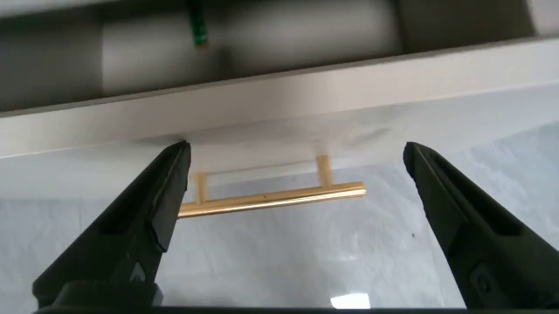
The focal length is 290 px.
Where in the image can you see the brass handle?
(265,200)

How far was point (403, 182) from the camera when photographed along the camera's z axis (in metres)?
0.636

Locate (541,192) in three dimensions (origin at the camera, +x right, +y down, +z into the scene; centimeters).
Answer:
(60.3, 8.5, 65.4)

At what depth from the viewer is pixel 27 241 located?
0.697 metres

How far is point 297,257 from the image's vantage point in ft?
2.107

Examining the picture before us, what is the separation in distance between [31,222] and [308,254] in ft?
2.249

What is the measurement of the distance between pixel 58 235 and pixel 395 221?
2.631ft

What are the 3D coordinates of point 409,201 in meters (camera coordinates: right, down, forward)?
(0.294, 0.103, 0.644)

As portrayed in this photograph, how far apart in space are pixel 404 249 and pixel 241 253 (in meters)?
0.366

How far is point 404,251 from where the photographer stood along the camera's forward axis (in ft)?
2.075

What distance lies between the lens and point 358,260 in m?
0.632

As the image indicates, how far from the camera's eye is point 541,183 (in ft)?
2.138

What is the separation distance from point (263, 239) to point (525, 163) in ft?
2.042

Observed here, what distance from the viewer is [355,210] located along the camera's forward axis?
2.108 ft

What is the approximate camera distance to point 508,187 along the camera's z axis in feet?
2.149
